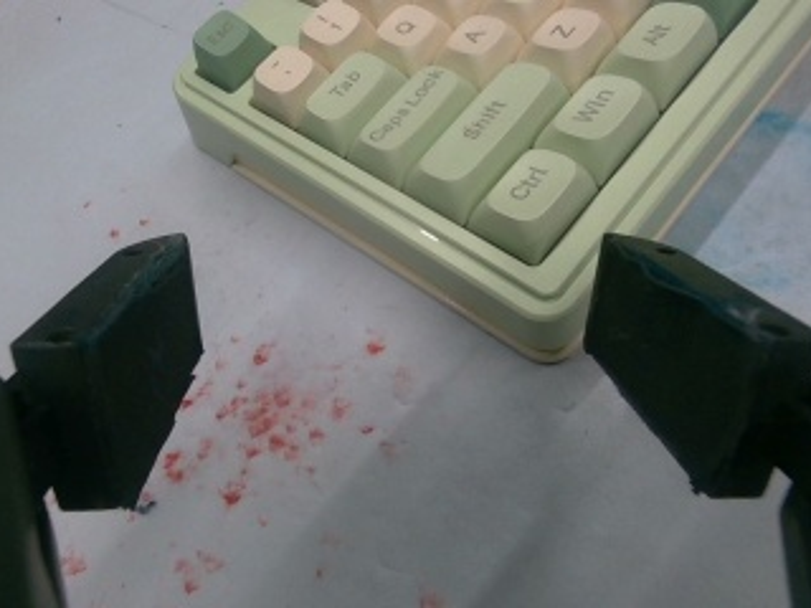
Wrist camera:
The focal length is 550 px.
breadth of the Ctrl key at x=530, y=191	22 mm
